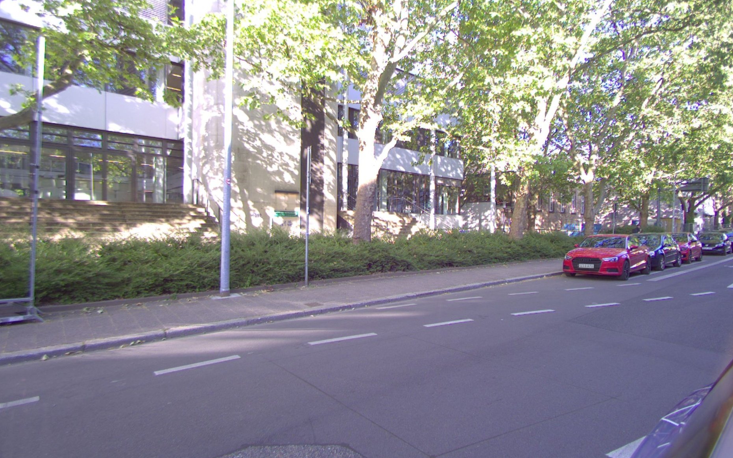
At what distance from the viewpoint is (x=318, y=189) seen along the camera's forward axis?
62.8 ft

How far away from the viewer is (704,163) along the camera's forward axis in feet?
121

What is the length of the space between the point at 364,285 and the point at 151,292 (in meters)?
4.57

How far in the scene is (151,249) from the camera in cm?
832

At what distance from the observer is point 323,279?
9.74 metres

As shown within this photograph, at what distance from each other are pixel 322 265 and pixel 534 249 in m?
10.6

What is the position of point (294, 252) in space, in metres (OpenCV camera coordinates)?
(-1.84, 0.56, 9.93)

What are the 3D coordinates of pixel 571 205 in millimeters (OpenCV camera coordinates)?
(28969, -3128, 55751)

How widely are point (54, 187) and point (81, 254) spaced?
41.4 feet

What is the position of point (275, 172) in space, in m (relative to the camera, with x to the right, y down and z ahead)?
(-4.14, -2.48, 17.65)

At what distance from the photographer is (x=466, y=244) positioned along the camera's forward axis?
14722mm

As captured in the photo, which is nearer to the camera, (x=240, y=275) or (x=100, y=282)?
(x=100, y=282)

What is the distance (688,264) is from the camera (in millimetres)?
17000

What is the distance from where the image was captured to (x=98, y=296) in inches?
267

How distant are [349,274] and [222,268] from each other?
3477 millimetres

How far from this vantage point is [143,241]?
8625 millimetres

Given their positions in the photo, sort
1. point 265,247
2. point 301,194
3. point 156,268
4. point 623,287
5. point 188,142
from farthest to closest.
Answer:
point 301,194 → point 188,142 → point 623,287 → point 265,247 → point 156,268

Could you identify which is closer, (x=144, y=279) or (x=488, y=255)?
(x=144, y=279)

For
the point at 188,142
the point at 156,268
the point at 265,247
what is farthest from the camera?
the point at 188,142

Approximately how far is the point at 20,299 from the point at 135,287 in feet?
5.48

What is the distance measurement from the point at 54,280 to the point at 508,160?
1589 centimetres

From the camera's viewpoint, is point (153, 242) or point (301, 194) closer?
point (153, 242)

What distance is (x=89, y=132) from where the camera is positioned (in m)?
20.7
